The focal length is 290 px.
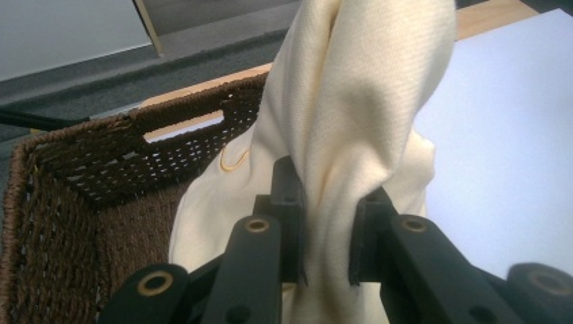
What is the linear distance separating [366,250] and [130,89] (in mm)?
1431

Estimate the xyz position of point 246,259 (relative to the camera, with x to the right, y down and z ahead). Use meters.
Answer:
(-0.008, 0.020, 0.061)

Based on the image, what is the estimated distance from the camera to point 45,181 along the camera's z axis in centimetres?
24.6

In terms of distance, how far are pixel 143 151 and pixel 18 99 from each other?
4.328 ft

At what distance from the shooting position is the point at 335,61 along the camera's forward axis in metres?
0.07

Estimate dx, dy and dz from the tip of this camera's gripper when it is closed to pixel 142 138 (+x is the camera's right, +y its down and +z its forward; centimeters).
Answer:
(-14.7, -3.0, 16.4)

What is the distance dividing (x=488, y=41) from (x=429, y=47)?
0.58 m

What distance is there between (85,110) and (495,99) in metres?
1.40

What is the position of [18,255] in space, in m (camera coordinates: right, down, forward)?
(-0.180, 0.063, 0.195)

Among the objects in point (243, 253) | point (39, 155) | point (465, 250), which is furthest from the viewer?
point (465, 250)

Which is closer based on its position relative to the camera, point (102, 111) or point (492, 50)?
point (492, 50)

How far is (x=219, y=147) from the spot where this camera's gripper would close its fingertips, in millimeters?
244

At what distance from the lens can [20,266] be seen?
0.645ft

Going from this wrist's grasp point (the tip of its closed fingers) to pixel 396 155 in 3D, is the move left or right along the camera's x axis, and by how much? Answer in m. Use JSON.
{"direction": "right", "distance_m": 0.019}

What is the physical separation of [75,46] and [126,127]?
1.27m

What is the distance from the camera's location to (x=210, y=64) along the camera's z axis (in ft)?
4.52

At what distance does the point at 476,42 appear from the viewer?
51.2 cm

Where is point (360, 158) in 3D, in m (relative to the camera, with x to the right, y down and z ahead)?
(0.020, -0.001, 0.079)

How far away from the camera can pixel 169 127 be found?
1.300 ft

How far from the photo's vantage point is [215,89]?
26.7 cm

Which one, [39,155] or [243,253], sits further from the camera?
[39,155]

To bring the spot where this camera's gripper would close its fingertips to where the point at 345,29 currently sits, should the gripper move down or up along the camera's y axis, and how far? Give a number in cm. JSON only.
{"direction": "up", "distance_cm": 4.1}

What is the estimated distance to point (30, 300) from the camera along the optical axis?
19.5cm

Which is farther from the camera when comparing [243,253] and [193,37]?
[193,37]

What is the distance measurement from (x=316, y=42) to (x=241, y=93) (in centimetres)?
21.4

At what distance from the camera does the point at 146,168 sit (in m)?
0.31

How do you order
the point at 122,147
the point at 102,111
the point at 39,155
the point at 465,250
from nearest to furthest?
the point at 39,155
the point at 122,147
the point at 465,250
the point at 102,111
